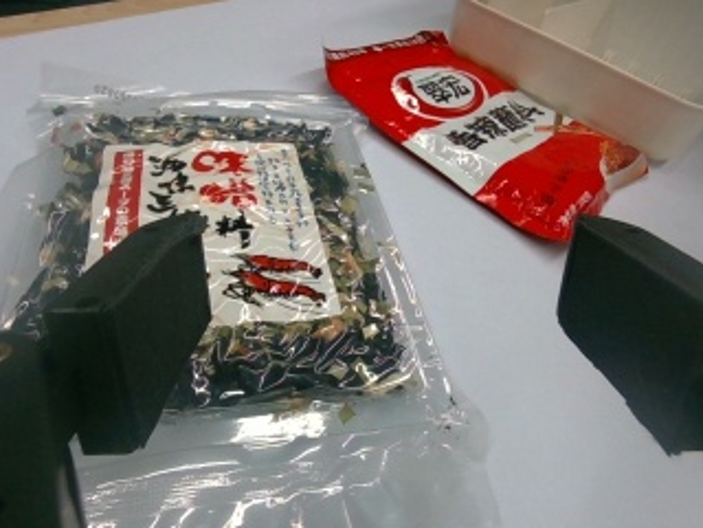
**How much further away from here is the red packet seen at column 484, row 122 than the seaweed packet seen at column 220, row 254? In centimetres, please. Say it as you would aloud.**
Twelve centimetres

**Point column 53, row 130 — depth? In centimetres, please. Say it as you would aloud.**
Twenty-five centimetres

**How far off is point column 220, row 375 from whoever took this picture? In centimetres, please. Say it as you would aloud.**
Seventeen centimetres

